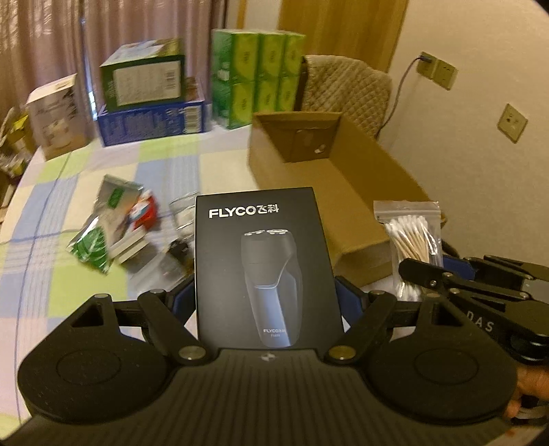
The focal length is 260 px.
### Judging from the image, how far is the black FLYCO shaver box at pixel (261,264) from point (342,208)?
15.9 inches.

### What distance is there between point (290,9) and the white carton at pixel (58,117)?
28.2 inches.

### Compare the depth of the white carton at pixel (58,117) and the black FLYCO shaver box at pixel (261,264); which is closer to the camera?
The black FLYCO shaver box.

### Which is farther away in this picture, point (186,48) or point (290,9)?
Point (186,48).

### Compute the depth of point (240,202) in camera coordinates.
6.3 inches.

